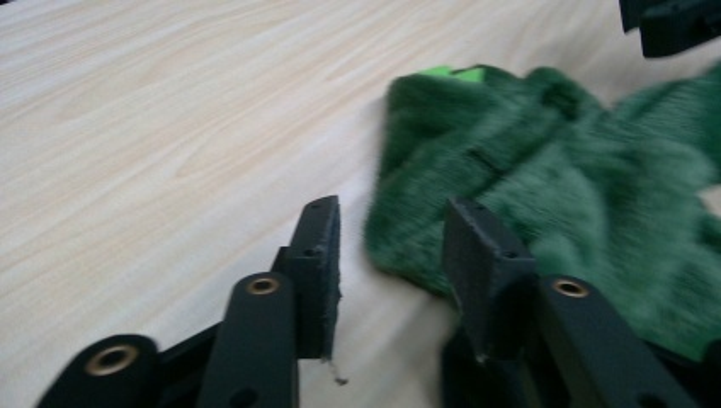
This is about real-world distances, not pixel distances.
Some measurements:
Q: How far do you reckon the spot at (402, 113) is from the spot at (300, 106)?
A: 5.9 cm.
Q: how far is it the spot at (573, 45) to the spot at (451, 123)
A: 16.6 cm.
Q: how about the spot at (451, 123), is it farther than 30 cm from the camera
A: No.
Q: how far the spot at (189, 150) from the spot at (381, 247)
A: 10.4 cm.
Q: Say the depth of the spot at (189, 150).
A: 17.6 cm.
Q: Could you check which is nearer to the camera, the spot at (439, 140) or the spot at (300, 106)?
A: The spot at (439, 140).
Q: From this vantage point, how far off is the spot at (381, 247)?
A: 14.6 cm.
